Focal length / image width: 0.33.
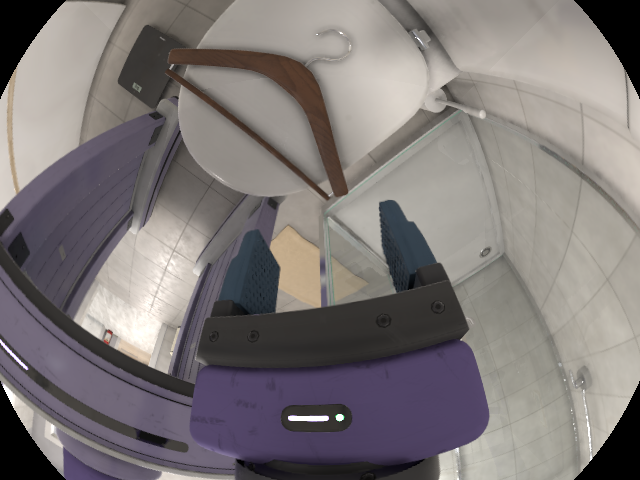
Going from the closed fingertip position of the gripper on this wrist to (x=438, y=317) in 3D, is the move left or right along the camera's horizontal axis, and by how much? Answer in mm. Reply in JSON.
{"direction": "right", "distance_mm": 33}

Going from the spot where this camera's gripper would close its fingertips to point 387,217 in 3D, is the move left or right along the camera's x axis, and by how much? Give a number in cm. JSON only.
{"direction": "right", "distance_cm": 3.2}

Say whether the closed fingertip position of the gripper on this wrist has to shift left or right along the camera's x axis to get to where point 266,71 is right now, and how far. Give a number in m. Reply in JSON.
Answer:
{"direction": "left", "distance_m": 0.083}

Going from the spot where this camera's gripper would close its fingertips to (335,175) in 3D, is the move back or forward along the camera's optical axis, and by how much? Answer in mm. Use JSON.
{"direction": "forward", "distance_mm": 237}

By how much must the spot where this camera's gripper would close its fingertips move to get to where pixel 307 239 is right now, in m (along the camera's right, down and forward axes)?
(-0.068, -0.002, 0.973)

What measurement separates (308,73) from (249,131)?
0.14 metres

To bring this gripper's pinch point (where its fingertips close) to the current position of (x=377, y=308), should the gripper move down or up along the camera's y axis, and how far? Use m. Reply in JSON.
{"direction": "down", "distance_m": 0.022}

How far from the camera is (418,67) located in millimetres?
241

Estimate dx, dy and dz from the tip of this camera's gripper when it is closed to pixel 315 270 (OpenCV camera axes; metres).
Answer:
(-0.030, 0.185, 1.134)

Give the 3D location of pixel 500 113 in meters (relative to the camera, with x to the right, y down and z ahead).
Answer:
(0.557, -0.390, 0.394)

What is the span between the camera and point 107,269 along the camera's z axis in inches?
51.31

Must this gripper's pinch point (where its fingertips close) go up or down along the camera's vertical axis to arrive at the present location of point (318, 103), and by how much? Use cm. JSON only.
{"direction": "up", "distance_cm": 21.2}

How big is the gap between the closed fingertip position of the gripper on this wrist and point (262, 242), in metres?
0.04

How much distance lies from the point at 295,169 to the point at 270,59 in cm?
19.8

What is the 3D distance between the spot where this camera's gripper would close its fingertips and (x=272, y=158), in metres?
0.28

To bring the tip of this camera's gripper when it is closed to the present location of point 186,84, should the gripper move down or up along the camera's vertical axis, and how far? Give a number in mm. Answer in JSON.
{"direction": "up", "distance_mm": 259}

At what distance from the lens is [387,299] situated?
63mm

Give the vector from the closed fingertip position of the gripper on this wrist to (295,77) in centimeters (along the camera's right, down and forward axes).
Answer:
(-3.9, -24.4, 11.9)

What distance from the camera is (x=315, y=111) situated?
0.29m

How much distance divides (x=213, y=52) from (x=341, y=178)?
0.32m
